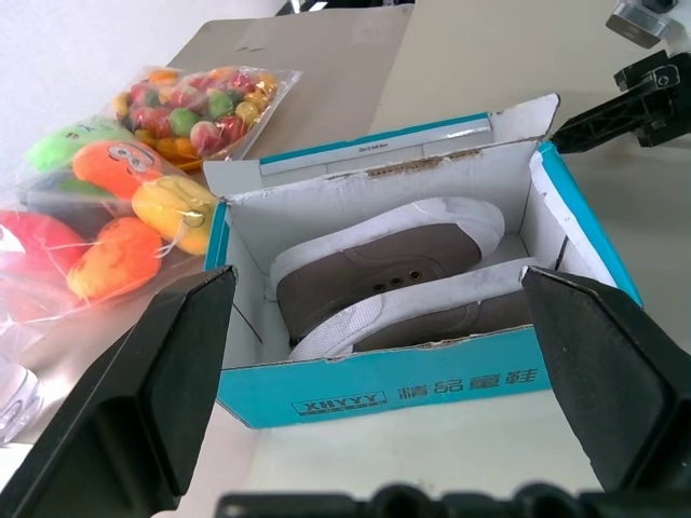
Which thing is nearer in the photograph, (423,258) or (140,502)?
(140,502)

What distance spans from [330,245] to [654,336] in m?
0.21

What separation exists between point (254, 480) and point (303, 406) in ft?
0.20

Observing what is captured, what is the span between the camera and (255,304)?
29.4cm

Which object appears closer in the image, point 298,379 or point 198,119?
point 298,379

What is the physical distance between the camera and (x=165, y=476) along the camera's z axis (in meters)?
0.07

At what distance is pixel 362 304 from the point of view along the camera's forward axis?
23.1cm

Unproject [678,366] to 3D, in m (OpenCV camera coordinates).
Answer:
(0.049, 0.016, 0.062)

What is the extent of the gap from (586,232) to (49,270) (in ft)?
1.24

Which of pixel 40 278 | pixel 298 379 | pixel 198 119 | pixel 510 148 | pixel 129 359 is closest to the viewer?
pixel 129 359

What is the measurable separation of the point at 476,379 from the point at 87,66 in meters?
0.74

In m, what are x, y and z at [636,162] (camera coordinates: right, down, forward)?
(0.234, -0.080, 0.338)

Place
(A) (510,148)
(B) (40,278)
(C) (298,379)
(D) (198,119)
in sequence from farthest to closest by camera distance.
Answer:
1. (D) (198,119)
2. (B) (40,278)
3. (A) (510,148)
4. (C) (298,379)

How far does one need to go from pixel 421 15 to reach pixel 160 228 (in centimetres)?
48.4

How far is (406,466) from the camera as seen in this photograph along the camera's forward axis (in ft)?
0.80

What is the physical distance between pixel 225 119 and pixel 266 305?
24.0 centimetres

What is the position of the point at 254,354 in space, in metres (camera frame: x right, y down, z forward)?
(-0.060, 0.062, 0.280)

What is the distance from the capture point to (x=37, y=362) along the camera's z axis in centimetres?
34.7

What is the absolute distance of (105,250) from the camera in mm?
339

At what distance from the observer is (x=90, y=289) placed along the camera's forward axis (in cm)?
33.8

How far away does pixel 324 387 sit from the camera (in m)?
0.22

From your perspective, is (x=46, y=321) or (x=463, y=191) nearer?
(x=463, y=191)

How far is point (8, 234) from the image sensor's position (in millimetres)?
314
